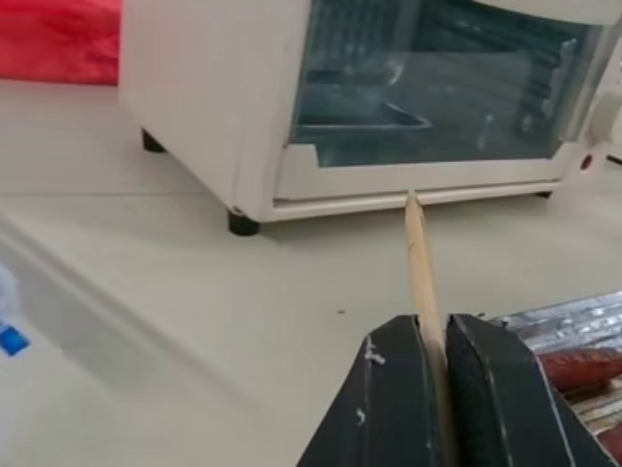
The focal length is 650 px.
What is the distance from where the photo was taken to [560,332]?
319 mm

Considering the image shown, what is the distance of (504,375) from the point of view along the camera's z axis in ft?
0.235

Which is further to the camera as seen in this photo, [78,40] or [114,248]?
[78,40]

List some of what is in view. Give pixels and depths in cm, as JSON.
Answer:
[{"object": "thin pale wooden skewer", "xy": [421, 271], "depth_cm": 11.8}]

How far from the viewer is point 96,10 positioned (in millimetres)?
547

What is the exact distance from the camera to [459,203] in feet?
1.520

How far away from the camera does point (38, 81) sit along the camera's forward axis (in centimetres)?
54.8

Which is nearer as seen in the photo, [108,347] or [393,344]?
[393,344]

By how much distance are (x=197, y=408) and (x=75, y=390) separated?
0.044m

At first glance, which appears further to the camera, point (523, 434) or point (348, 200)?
point (348, 200)

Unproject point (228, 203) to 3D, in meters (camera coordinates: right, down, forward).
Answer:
(-0.046, -0.016, 0.371)

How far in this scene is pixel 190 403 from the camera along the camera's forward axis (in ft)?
0.811

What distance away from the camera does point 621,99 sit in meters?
0.473

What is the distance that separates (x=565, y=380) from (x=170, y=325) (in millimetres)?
174

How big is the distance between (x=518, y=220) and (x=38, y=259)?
30.9 cm

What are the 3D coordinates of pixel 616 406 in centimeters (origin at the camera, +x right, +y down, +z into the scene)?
(13.7, 7.8, 27.2)

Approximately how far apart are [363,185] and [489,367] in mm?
321

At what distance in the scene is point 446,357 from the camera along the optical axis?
88mm
